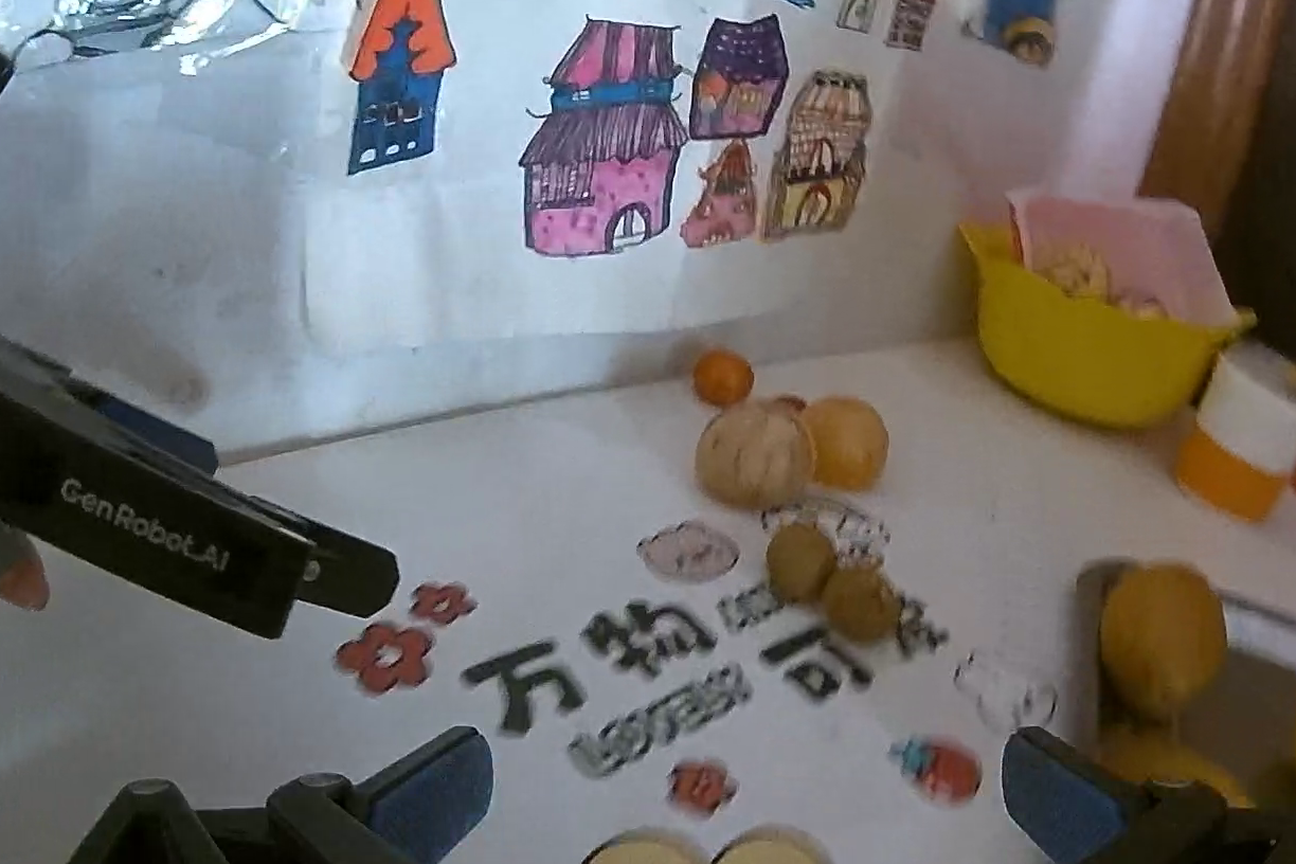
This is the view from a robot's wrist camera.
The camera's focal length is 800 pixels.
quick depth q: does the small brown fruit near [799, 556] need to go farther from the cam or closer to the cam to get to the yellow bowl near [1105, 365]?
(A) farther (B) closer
(A) farther

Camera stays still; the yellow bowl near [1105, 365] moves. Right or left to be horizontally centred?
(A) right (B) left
(B) left

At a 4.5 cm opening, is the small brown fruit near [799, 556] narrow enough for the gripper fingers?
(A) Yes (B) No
(A) Yes

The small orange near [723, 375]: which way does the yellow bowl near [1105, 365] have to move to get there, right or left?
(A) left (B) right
(A) left

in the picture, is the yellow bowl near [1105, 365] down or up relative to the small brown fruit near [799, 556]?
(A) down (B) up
(B) up

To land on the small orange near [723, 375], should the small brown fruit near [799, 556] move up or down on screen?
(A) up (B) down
(A) up

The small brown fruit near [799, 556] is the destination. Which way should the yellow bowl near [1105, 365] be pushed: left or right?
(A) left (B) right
(A) left

